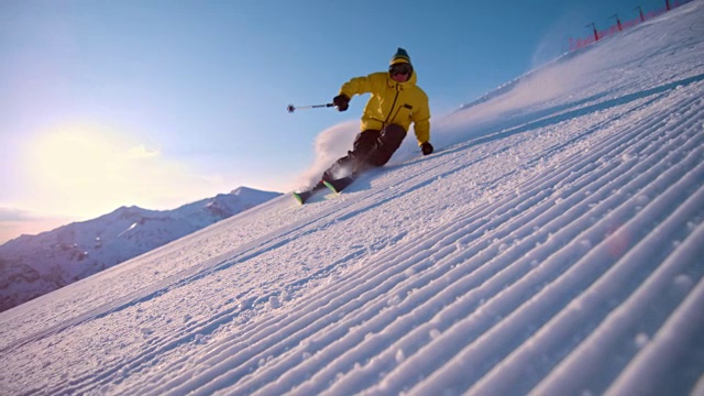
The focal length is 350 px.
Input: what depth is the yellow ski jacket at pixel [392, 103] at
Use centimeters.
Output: It's about 278.6 cm away.
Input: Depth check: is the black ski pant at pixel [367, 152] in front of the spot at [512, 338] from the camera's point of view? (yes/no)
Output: no
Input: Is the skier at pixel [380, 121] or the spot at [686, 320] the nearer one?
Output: The spot at [686, 320] is closer.
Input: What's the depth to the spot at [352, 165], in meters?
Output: The depth is 2.846 m.
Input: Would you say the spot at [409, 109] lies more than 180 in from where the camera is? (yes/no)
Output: no
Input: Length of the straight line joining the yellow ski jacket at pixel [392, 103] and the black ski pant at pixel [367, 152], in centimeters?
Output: Somewhere around 42.4 cm.
